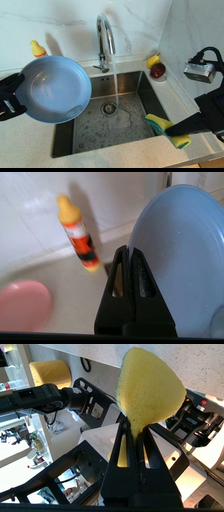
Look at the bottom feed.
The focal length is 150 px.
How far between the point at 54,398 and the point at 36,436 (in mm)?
1290

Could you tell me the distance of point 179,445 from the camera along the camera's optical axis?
0.456 metres

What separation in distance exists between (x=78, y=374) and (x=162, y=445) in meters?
2.020

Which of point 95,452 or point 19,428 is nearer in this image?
point 95,452

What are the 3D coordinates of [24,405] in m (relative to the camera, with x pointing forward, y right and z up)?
(0.441, -0.252, 0.063)

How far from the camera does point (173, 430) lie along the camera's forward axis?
984mm

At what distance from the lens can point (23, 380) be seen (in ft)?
3.901

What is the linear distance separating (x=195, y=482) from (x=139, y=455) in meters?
0.387

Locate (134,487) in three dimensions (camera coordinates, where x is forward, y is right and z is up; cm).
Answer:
(7.7, 1.2, -3.1)

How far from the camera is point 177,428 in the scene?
1004 mm

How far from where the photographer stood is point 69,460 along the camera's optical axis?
0.291 m

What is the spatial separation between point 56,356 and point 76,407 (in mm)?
2233

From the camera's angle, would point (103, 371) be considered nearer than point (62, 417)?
Yes

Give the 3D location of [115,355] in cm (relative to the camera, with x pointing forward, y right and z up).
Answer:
(43.4, 0.9, 20.9)

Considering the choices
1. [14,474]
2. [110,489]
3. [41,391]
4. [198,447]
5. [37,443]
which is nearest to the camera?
[110,489]

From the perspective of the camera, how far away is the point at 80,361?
79.96 inches

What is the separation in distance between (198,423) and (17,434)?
4139 mm

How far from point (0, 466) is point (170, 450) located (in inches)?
157.85

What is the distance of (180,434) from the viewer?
0.986 metres

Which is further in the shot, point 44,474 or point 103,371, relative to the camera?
point 103,371

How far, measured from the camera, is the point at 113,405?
1.781 ft

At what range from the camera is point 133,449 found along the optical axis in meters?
0.099

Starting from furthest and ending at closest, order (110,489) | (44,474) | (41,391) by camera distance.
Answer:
(41,391), (44,474), (110,489)
